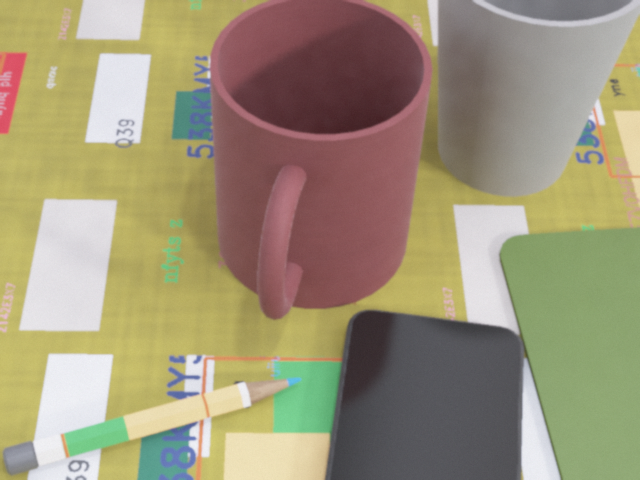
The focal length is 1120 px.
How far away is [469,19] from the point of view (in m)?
0.443

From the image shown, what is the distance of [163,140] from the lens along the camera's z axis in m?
0.533

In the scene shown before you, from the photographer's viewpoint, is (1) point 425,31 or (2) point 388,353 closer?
(2) point 388,353

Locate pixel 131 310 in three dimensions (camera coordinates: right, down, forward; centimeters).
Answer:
(-7.8, 2.9, 46.7)

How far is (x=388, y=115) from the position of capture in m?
0.477

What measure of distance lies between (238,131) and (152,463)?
12.8 cm

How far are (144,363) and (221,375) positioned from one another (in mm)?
32

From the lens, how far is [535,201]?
0.516m

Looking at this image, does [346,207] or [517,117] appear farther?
[517,117]

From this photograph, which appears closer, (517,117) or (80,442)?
(80,442)

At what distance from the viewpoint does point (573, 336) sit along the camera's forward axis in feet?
1.519

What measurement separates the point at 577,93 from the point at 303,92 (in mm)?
116

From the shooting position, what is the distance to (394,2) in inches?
23.93

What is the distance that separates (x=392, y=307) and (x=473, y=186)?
0.081m

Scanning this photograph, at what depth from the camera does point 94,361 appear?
0.450 m

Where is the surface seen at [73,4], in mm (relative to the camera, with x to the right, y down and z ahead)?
(-131, -125, 596)

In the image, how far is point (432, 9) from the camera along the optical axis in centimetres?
60.5
